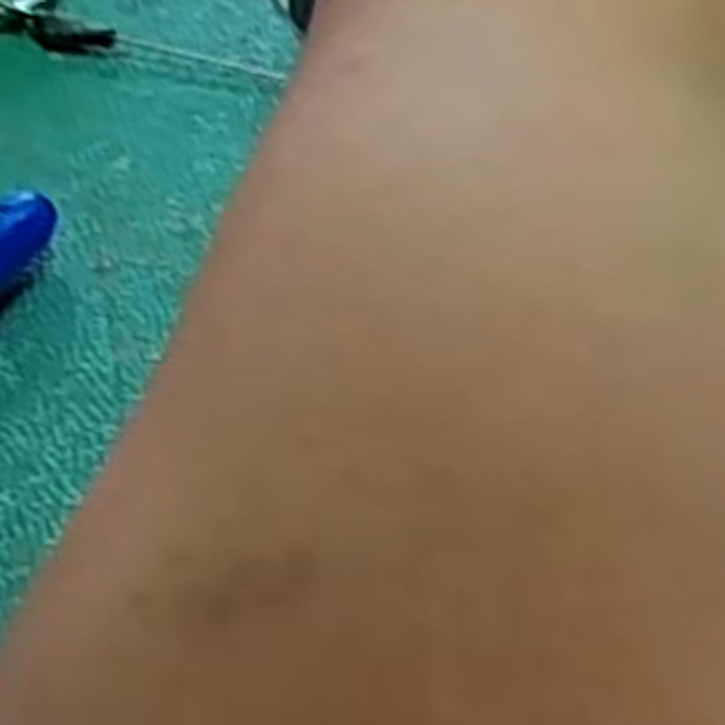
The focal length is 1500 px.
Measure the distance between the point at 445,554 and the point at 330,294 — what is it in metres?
0.019

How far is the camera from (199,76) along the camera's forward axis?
25.2 cm

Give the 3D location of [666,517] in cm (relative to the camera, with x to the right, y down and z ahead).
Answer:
(1.7, 0.9, 8.4)

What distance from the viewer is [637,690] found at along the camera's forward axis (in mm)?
80

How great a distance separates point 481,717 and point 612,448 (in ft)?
0.055

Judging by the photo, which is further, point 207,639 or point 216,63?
point 216,63

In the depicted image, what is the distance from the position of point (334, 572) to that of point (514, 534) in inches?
0.42

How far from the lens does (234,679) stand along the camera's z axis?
0.086 m

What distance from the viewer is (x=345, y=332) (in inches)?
3.64

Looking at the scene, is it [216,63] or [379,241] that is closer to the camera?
[379,241]

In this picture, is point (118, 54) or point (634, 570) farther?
point (118, 54)

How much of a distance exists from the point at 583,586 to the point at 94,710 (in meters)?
0.030

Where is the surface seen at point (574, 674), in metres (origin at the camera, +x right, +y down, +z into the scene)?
(0.011, 0.017, 0.081)

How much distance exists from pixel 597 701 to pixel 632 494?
0.012m

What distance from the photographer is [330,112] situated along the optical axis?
4.18 inches

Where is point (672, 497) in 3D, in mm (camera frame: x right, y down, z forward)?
(18, 8, 85)

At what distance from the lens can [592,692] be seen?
0.080m

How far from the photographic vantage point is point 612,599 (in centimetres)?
8.2

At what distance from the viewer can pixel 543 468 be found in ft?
0.279

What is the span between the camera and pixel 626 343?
89 millimetres
